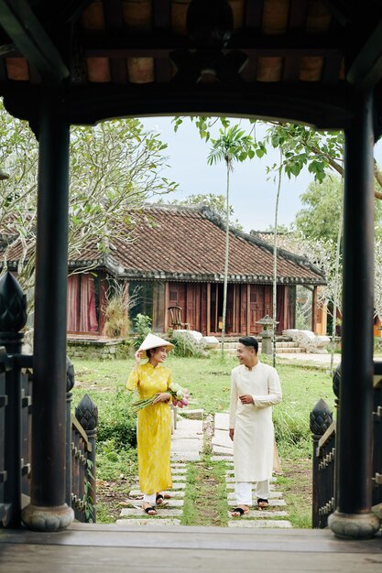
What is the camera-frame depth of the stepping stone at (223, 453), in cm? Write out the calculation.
Opposite edges: (212, 451), (233, 454)
True span parallel to the image plane ≈ 27.0 cm
Apparent span = √((233 − 212)² + (454 − 451)²) = 21 px
Focal length ≈ 670 px
Distance from the camera = focal length × true span ÷ apparent span = 670 × 27.0 ÷ 21 = 861.4 cm
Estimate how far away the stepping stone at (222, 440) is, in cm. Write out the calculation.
Opposite edges: (212, 440), (233, 444)
True span parallel to the image plane ≈ 29.0 cm
Apparent span = √((233 − 212)² + (444 − 440)²) = 21 px
Distance from the camera = focal length × true span ÷ apparent span = 670 × 29.0 ÷ 21 = 925.2 cm
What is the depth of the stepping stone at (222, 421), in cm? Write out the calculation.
Opposite edges: (222, 412), (222, 430)
True span parallel to the image plane ≈ 26.8 cm
Apparent span = 430 − 412 = 18 px
Distance from the camera = focal length × true span ÷ apparent span = 670 × 26.8 ÷ 18 = 997.6 cm
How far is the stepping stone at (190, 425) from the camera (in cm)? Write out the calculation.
Opposite edges: (176, 425), (202, 427)
True span parallel to the image plane ≈ 38.8 cm
Apparent span = √((202 − 176)² + (427 − 425)²) = 26 px
Distance from the camera = focal length × true span ÷ apparent span = 670 × 38.8 ÷ 26 = 999.8 cm
